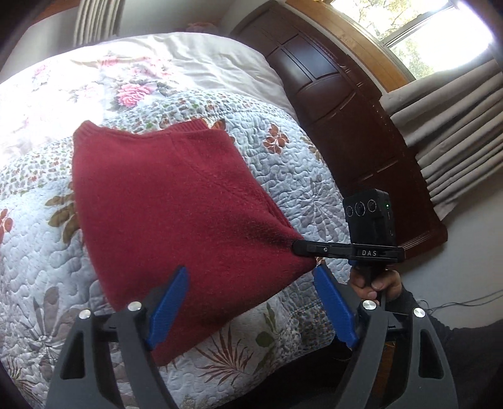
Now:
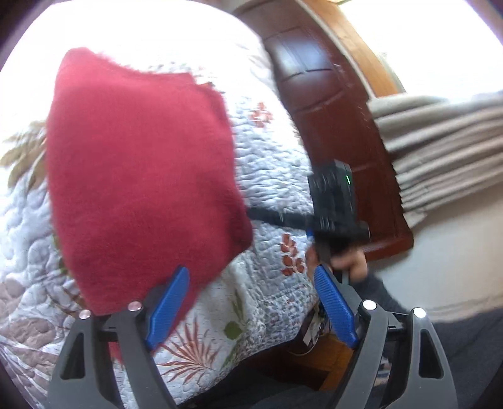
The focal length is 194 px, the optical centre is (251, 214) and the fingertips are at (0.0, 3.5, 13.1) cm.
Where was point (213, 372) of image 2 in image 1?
[246, 375]
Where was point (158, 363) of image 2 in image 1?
[197, 366]
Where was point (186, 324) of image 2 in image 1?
[221, 335]
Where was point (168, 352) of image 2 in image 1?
[205, 357]
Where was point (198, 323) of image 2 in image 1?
[231, 333]
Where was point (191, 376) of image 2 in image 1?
[225, 378]
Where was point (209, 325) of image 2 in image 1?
[242, 335]
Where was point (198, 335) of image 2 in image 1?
[232, 343]
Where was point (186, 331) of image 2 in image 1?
[221, 340]
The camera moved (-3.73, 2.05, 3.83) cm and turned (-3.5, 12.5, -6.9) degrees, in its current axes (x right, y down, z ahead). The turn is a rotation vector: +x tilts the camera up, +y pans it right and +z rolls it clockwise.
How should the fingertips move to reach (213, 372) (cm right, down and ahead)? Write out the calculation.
Same point in image 1: (246, 375)
Lens distortion: too large to triangulate
Depth by eye: about 20.5 cm
Right of the camera: about -5.5 cm
Down from the camera: about 22.6 cm
From the fingertips = (right, down, depth) - fingertips = (-5.5, 22.6, 20.5) - (0.0, 3.5, 13.1) = (-5.5, 19.1, 7.4) cm
Between the fingers? no
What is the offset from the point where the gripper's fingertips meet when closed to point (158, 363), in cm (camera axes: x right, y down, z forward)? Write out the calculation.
Same point in image 1: (197, 366)
Lens distortion: too large to triangulate
Depth by eye: about 14.6 cm
Right of the camera: about -10.2 cm
Down from the camera: about 16.2 cm
From the fingertips = (right, down, depth) - fingertips = (-10.2, 16.2, 14.6) - (0.0, 3.5, 13.1) = (-10.2, 12.7, 1.5) cm
Between the fingers? no
